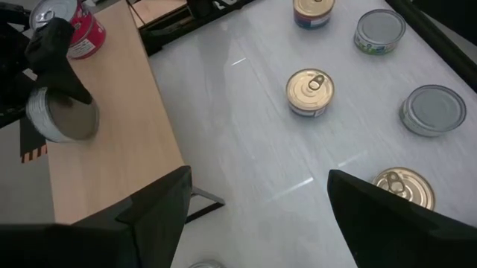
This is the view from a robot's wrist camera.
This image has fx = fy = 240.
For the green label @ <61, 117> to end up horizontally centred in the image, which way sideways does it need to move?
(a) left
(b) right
b
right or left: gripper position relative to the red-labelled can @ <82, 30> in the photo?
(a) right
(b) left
a
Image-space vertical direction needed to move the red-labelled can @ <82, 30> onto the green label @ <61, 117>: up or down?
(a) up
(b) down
b
